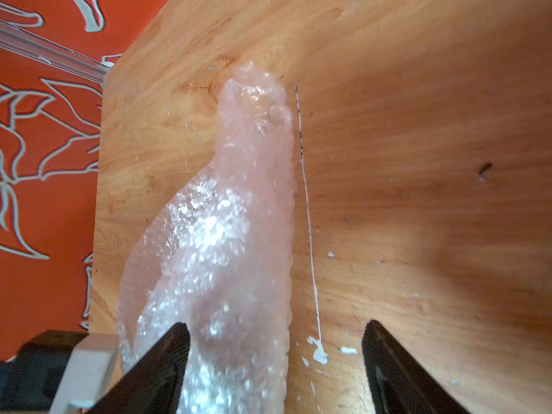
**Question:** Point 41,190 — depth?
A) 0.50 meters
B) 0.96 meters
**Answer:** A

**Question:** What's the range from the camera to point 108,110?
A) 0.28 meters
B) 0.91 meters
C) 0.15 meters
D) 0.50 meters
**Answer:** D

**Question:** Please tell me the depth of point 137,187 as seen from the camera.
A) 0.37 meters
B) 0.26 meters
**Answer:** A

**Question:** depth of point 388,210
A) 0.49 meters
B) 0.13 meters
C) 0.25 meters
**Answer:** B

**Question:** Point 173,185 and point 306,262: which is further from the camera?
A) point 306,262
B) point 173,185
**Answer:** B

